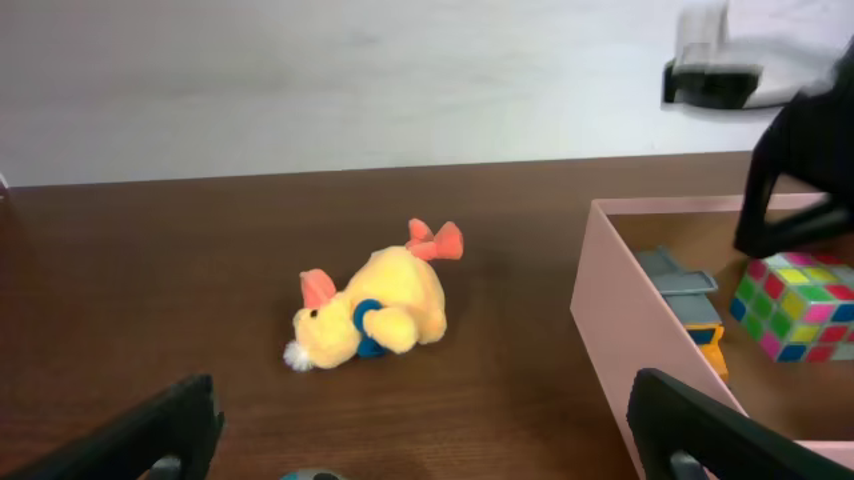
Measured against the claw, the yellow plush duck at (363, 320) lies left.
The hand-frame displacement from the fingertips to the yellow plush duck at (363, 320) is 4.5 cm to the left, 10.7 cm down and 17.2 cm forward.
